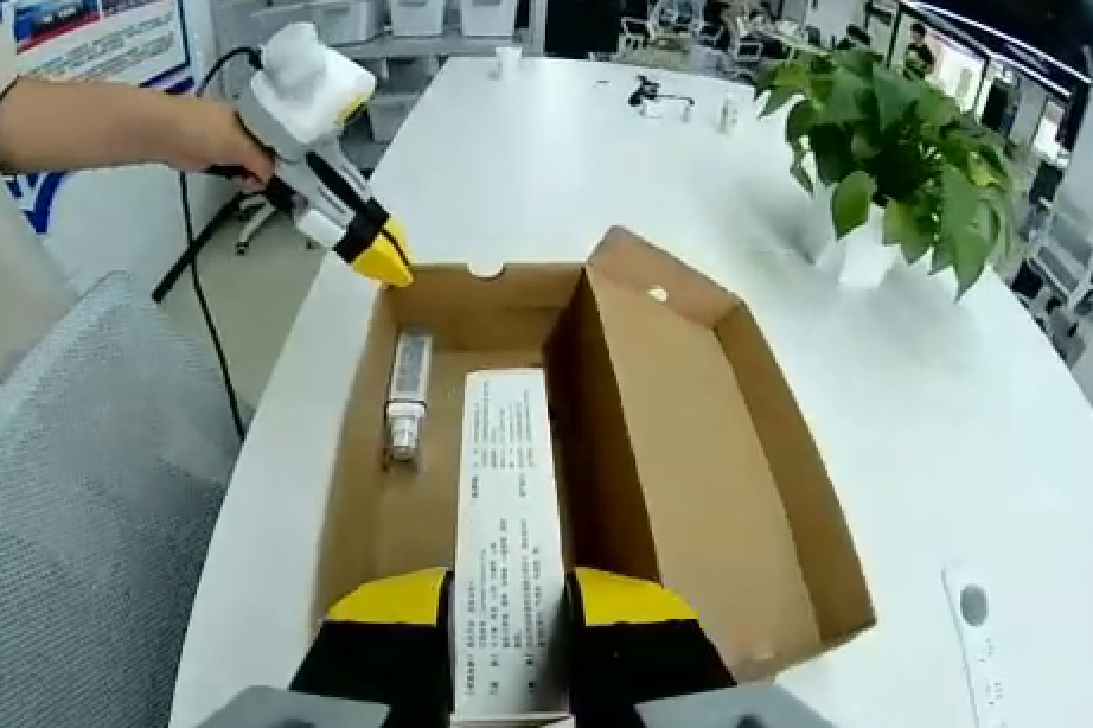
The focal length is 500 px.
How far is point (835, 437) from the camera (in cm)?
37.1
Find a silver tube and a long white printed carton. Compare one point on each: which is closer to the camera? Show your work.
Silver tube: at (408, 399), depth: about 35.1 cm
Long white printed carton: at (510, 527), depth: about 12.2 cm
Compare the depths: 12.2 < 35.1
Closer to the camera: long white printed carton
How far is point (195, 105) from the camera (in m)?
0.251
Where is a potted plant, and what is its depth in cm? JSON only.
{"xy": [890, 150], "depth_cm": 38.4}
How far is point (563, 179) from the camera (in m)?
0.697
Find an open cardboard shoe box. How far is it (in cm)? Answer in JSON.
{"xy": [667, 435], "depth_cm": 28.5}
